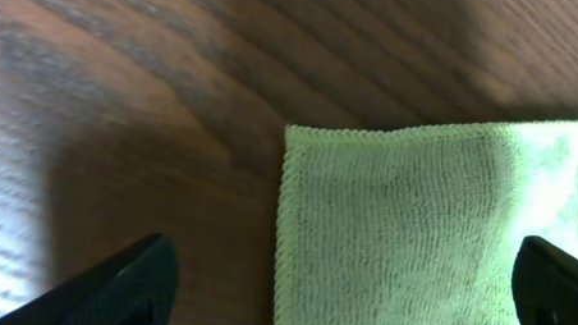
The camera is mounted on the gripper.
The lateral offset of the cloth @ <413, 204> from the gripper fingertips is 1 inch right.
